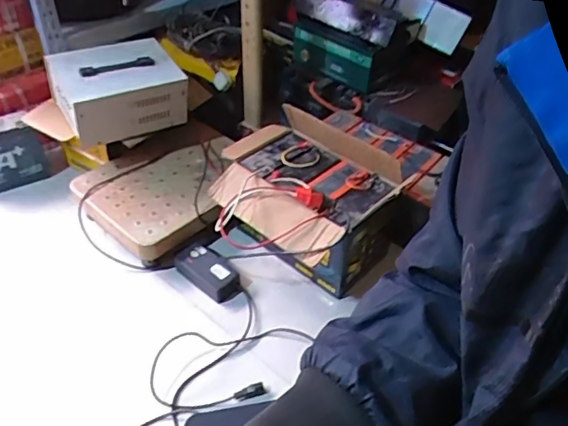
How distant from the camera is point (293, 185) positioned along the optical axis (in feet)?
3.398

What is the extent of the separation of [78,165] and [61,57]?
1.226ft

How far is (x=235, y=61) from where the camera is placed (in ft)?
4.231

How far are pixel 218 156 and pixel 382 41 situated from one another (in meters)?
0.481

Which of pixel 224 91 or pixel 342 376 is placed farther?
pixel 224 91

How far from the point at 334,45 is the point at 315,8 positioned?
105 millimetres

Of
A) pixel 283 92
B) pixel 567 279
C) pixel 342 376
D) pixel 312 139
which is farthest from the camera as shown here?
pixel 283 92

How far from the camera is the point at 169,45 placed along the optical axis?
4.154ft

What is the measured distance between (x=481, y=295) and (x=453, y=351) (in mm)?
81

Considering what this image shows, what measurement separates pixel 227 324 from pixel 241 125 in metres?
0.540

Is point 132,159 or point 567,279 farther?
point 132,159

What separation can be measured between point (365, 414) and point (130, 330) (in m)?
0.947

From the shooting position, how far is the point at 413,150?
1201 mm

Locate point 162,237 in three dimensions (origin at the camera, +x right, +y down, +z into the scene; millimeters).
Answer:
(-261, 52, 1107)

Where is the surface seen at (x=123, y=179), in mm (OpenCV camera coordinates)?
(-377, -80, 1206)

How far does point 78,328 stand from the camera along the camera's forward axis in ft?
3.950

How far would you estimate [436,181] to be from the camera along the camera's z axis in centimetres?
113.4

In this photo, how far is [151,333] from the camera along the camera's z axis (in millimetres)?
1123

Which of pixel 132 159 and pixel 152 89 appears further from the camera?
pixel 132 159

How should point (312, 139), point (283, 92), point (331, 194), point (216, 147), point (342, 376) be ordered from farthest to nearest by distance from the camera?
point (283, 92)
point (216, 147)
point (312, 139)
point (331, 194)
point (342, 376)

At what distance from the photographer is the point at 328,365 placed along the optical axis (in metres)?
0.363

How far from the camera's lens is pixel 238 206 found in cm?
103.6

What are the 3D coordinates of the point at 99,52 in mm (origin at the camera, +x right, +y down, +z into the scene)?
(-374, -326, 1045)
